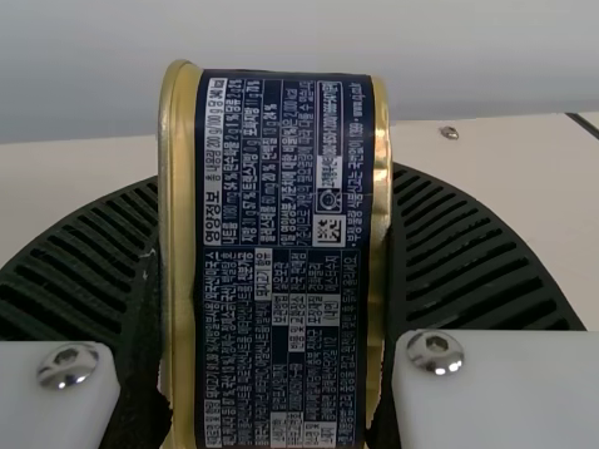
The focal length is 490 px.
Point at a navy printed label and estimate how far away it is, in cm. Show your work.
Location: (283, 139)
Endpoints: (197, 261), (367, 261)
Size in the image = 367 - 197 = 170 px
True size ≈ 3.5 cm
Distance = focal length · true size / size in the image = 490 · 3.5 / 170 = 10.1 cm
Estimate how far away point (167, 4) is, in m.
0.30
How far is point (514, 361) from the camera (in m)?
0.07
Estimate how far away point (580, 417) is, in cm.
5.9
